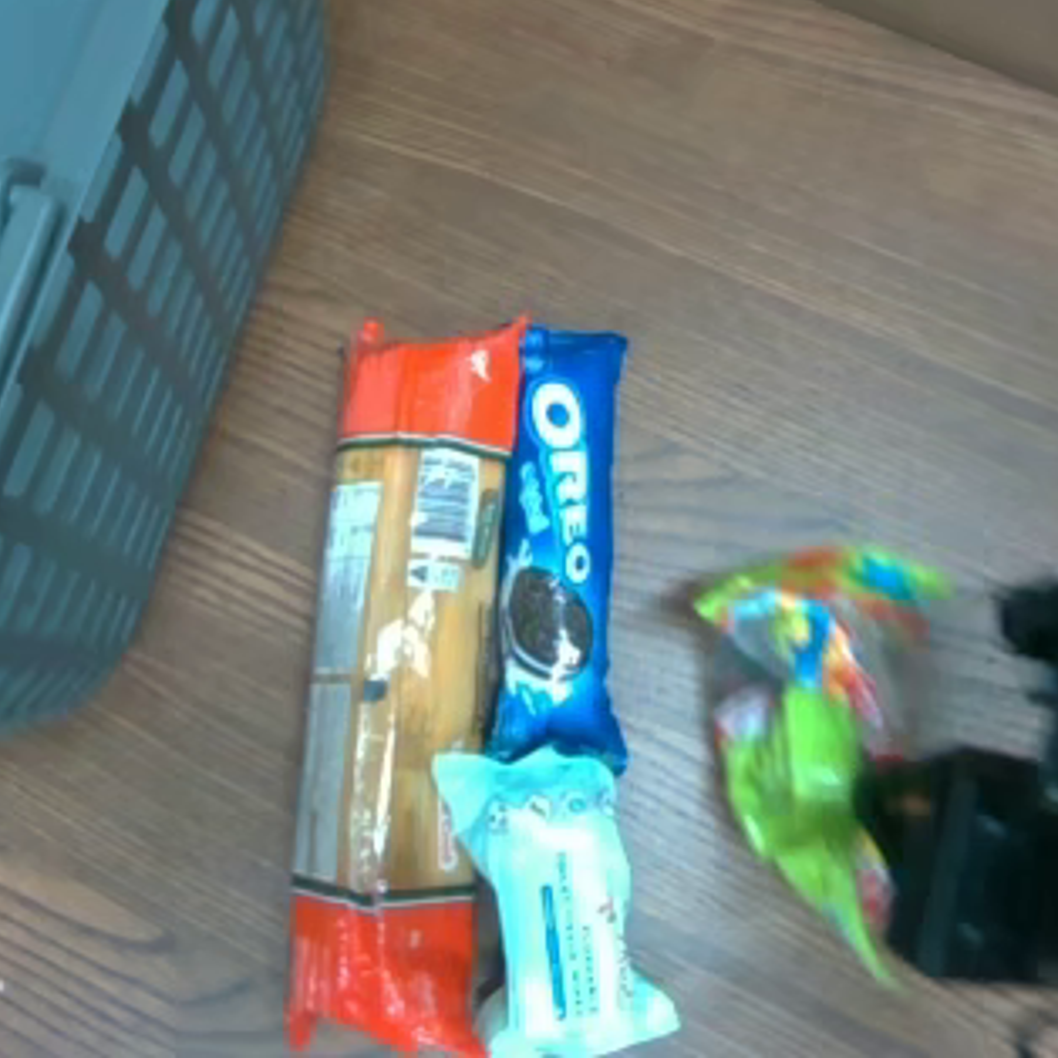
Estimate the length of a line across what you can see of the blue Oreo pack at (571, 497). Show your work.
Physical size ≈ 17.8 cm
Edges: (557, 746), (581, 336)
Apparent size = sqrt((581 - 557)^2 + (746 - 336)^2) = 411 px
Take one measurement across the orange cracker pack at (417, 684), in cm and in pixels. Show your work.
Physical size ≈ 7.2 cm
Edges: (311, 678), (486, 688)
Apparent size = sqrt((486 - 311)^2 + (688 - 678)^2) = 175 px
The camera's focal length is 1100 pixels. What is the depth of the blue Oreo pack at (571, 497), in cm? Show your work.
Depth = focal length * physical size / apparent size = 1100 * 17.8 / 411 = 47.6 cm
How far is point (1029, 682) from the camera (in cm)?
48.0
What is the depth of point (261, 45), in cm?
38.3
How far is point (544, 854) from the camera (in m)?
0.417
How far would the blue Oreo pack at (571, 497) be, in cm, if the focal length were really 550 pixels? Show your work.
Depth = focal length * physical size / apparent size = 550 * 17.8 / 411 = 23.8 cm
